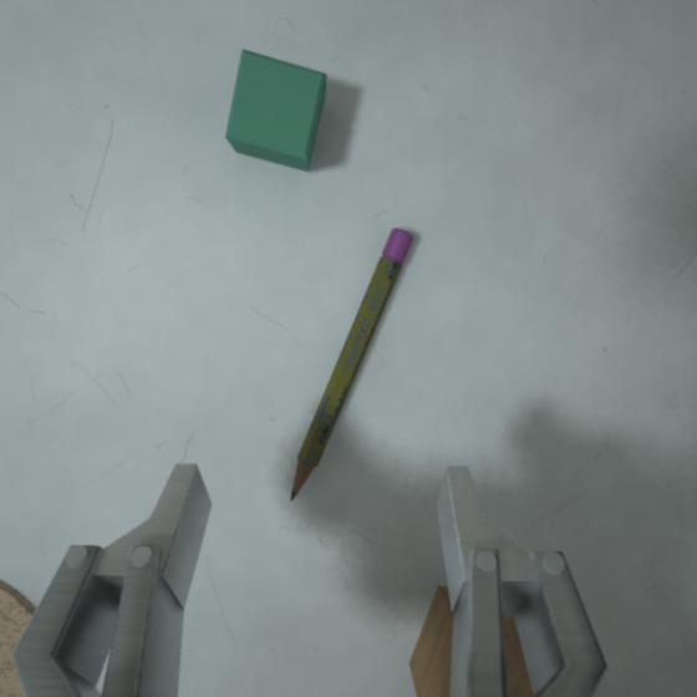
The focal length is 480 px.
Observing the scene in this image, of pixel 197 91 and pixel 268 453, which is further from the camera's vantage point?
pixel 268 453

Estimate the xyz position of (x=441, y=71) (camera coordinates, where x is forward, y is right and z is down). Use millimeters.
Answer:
(186, 36, -108)

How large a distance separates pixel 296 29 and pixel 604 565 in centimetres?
27.2

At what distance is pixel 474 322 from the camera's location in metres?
0.205

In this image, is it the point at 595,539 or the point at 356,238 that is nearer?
the point at 356,238

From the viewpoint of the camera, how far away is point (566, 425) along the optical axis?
0.217 metres

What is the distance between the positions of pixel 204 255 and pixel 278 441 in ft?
0.275

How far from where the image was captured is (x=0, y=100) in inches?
6.94

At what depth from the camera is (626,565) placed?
0.762ft

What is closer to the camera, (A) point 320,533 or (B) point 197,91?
(B) point 197,91

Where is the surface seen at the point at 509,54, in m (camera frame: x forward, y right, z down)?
(0.186, 0.063, -0.115)

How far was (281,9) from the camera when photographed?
0.178 m

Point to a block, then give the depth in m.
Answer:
(275,110), 0.159 m

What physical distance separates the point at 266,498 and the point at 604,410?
15.7 cm

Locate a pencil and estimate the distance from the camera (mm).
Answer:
[352,354], 194 mm

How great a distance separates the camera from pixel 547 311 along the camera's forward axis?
20.6 cm

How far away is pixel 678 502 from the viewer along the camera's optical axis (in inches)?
8.98

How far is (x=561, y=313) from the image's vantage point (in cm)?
20.7

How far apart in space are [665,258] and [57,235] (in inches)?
9.86
